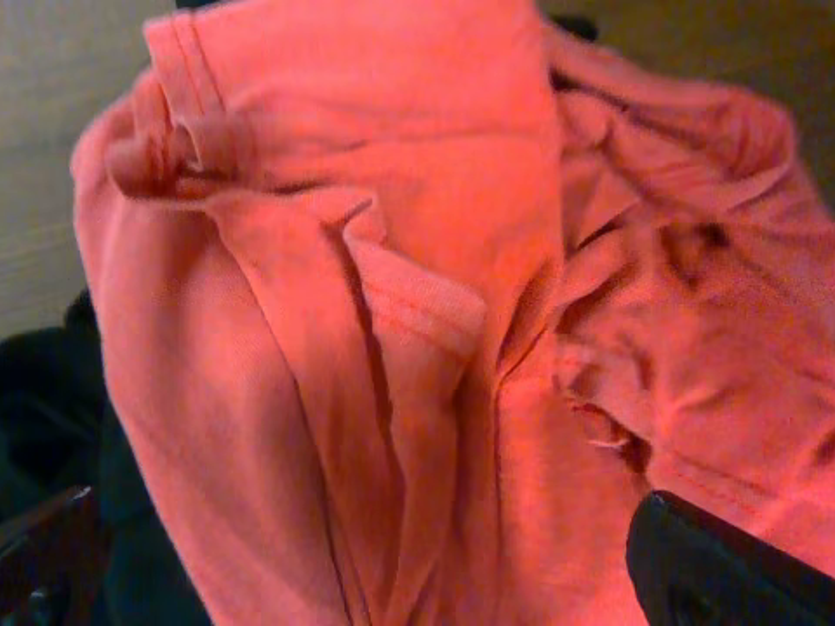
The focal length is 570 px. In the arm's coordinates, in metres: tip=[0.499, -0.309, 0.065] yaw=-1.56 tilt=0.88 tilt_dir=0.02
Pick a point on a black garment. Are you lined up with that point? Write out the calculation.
Black garment: at (26, 437)
Going straight down, the gripper lands at: (367, 533)
Gap right in the image ~ -0.095 m
Gap up in the image ~ 0.025 m
Image right, in the arm's axes = (cos(yaw), sin(yaw)) = (cos(-1.56), sin(-1.56)) = (0.011, -1.000)
Image up, in the arm's axes = (-sin(yaw), cos(yaw)) = (1.000, 0.011)
Move = gap right * image right + gap up * image up = -0.095 * (0.011, -1.000) + 0.025 * (1.000, 0.011) = (0.024, 0.095) m
Target = tip + move = (0.499, -0.309) + (0.024, 0.095) = (0.523, -0.214) m
Distance to move = sqrt(0.024**2 + 0.095**2) = 0.098 m
Lined up (within 0.02 m)? 0.098 >= 0.02, so no
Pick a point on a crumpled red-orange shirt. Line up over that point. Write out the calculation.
Crumpled red-orange shirt: at (460, 296)
Going straight down, the gripper lands at: (367, 533)
Gap right in the image ~ 0.021 m
Gap up in the image ~ 0.049 m
Image right, in the arm's axes = (cos(yaw), sin(yaw)) = (cos(-1.56), sin(-1.56)) = (0.011, -1.000)
Image up, in the arm's axes = (-sin(yaw), cos(yaw)) = (1.000, 0.011)
Move = gap right * image right + gap up * image up = 0.021 * (0.011, -1.000) + 0.049 * (1.000, 0.011) = (0.049, -0.020) m
Target = tip + move = (0.499, -0.309) + (0.049, -0.020) = (0.548, -0.329) m
Distance to move = sqrt(0.049**2 + (-0.020)**2) = 0.053 m
Lined up before moving (within 0.02 m)? 0.053 >= 0.02, so no
